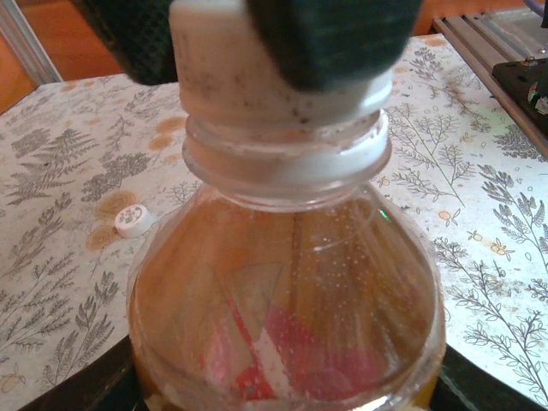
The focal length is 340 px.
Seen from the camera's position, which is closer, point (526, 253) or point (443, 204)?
point (526, 253)

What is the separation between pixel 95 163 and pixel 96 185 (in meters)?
0.046

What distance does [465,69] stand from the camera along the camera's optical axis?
0.411 metres

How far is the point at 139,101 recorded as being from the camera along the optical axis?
494mm

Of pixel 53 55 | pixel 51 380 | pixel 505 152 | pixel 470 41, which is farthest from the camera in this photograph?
pixel 53 55

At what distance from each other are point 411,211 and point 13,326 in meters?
0.307

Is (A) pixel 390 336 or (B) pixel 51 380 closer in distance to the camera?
(A) pixel 390 336

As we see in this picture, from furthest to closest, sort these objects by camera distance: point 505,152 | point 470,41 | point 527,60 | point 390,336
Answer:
1. point 470,41
2. point 527,60
3. point 505,152
4. point 390,336

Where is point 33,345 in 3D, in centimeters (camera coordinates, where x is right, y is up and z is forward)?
(-16.3, -9.6, 22.4)

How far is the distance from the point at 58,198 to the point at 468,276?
1.240ft

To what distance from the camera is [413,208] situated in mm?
261

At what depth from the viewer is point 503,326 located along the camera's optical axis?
0.613ft

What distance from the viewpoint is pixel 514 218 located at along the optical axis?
0.239 meters

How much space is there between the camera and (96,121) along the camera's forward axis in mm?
469

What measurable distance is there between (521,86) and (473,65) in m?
0.089

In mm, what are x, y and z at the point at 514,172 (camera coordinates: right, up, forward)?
(197, 27, 272)

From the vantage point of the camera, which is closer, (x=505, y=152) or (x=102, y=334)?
(x=102, y=334)

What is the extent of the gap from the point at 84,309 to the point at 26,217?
0.513 feet

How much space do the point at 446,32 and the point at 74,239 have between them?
567 mm

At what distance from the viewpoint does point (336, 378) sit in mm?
44

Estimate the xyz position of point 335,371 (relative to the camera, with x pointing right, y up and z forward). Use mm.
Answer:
(8, -22, 44)

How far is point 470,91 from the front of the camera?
0.373 m

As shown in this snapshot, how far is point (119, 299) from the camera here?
0.242 meters
